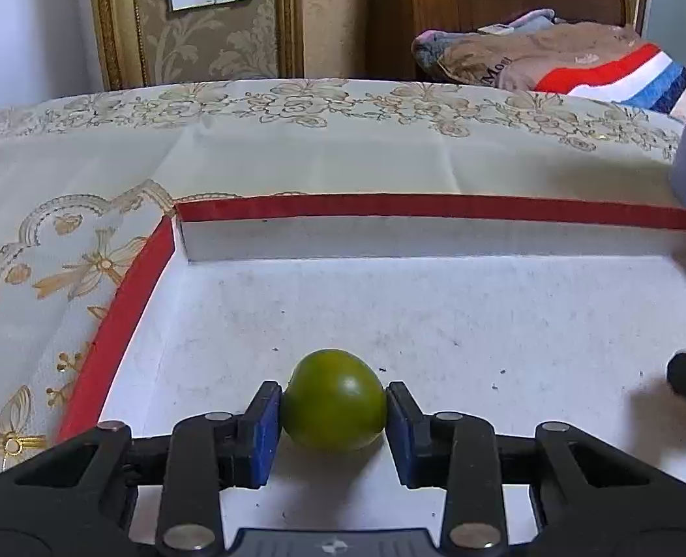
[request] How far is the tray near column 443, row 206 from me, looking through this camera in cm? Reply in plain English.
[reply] The photo places the tray near column 443, row 206 at a depth of 24.2 centimetres.
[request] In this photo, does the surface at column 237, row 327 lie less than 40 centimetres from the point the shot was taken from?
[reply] Yes
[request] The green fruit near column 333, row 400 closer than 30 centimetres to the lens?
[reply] Yes
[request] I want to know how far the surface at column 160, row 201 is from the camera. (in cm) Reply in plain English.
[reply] The surface at column 160, row 201 is at a depth of 29.2 centimetres.
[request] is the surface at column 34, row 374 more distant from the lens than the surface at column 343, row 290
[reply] No
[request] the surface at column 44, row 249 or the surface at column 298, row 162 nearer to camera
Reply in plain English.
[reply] Looking at the surface at column 44, row 249 and the surface at column 298, row 162, what sits nearer the lens is the surface at column 44, row 249.
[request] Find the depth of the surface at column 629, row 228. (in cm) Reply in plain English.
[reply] Along the camera's viewing axis, the surface at column 629, row 228 is 25.0 centimetres out.
